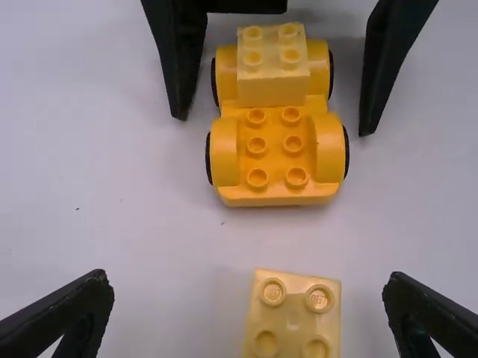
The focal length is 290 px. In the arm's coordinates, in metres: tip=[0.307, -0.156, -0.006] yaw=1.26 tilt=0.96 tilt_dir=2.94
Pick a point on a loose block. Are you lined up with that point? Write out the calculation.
Loose block: pixel (295, 321)
Where the gripper would land, going straight down: (252, 292)
Error right in the image ≈ 0.015 m
Error up in the image ≈ -0.010 m
Image right, in the arm's axes = (cos(yaw), sin(yaw)) = (cos(1.26), sin(1.26)) = (0.306, 0.952)
Image up, in the arm's axes = (-sin(yaw), cos(yaw)) = (-0.952, 0.306)
Move = error right × image right + error up × image up = 0.015 × (0.306, 0.952) + (-0.010) × (-0.952, 0.306) = (0.014, 0.011) m
New position = tip + move = (0.307, -0.156) + (0.014, 0.011) = (0.321, -0.145) m
Length of the move = √(0.014² + 0.011²) = 0.018 m
Lined up (within 0.02 m)? 0.018 < 0.02, so yes
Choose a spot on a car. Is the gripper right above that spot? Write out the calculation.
Car: pixel (275, 159)
Where the gripper would land, going straight down: (252, 292)
Error right in the image ≈ 0.011 m
Error up in the image ≈ 0.055 m
Image right, in the arm's axes = (cos(yaw), sin(yaw)) = (cos(1.26), sin(1.26)) = (0.306, 0.952)
Image up, in the arm's axes = (-sin(yaw), cos(yaw)) = (-0.952, 0.306)
Move = error right × image right + error up × image up = 0.011 × (0.306, 0.952) + 0.055 × (-0.952, 0.306) = (-0.049, 0.027) m
New position = tip + move = (0.307, -0.156) + (-0.049, 0.027) = (0.258, -0.129) m
Length of the move = √((-0.049)² + 0.027²) = 0.056 m
Lined up (within 0.02 m)? 0.056 ≥ 0.02, so no
